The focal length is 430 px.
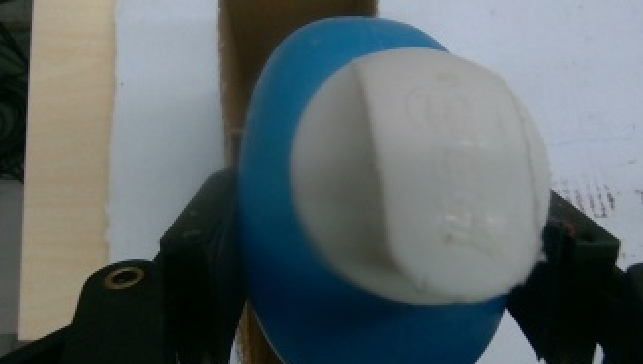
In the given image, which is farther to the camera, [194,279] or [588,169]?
[588,169]

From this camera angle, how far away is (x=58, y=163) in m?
0.416

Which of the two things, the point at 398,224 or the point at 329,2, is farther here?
the point at 329,2

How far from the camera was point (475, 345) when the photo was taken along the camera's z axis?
0.279ft

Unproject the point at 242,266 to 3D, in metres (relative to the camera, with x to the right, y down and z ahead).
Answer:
(-0.016, 0.017, 0.086)

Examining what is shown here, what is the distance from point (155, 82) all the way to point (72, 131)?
0.094 m

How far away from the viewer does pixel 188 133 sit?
41.7 centimetres

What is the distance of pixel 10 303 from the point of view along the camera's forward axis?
0.998 metres

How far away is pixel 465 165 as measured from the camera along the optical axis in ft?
0.201

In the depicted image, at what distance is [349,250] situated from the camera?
6.5 centimetres

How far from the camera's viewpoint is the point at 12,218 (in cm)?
103.1

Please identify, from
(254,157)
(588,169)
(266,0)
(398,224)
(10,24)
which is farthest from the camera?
(10,24)

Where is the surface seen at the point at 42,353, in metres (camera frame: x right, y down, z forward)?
(-0.041, 0.025, 0.064)

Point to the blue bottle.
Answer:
(372, 226)

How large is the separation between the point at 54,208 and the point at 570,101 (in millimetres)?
524

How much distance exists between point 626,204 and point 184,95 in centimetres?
45.2

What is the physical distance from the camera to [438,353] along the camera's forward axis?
82mm

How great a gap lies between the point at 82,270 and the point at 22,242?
0.064 metres
